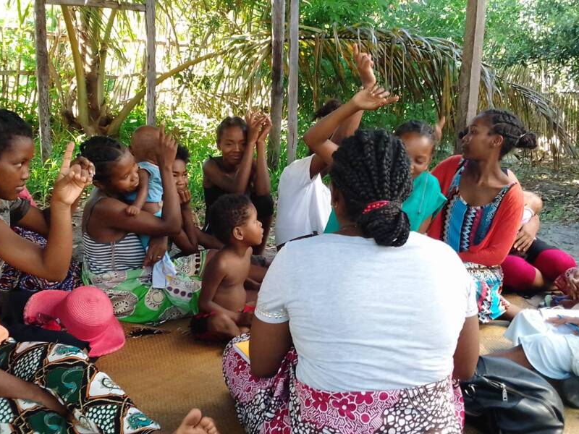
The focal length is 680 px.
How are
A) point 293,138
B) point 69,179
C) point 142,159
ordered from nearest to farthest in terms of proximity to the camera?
1. point 69,179
2. point 142,159
3. point 293,138

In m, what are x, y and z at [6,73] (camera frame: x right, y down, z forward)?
(-3.25, -1.65, 7.85)

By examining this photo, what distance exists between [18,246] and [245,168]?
1.85 metres

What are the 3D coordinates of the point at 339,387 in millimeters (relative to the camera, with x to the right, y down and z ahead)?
(134, 462, 1854)

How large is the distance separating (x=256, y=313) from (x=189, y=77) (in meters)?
7.00

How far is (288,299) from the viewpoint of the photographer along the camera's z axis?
6.03 feet

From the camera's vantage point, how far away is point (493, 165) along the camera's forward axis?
144 inches

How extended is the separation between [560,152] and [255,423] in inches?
226

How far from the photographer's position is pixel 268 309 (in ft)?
6.26

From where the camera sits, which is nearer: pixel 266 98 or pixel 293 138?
pixel 293 138

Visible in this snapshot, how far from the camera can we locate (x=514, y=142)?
3.56m

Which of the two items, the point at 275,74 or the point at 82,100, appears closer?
the point at 275,74

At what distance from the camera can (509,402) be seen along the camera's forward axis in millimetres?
2484

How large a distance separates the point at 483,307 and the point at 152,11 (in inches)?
135

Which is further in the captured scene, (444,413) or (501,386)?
(501,386)

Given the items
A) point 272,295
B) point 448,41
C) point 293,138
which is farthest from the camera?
point 448,41

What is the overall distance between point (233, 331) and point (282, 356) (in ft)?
4.15

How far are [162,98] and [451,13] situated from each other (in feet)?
14.5

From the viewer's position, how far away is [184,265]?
3.73 metres

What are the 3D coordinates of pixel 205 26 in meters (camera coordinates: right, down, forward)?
(-1.07, -2.41, 8.64)

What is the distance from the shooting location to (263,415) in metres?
2.28

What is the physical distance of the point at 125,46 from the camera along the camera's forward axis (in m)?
8.74

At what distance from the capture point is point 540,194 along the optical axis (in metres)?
7.91
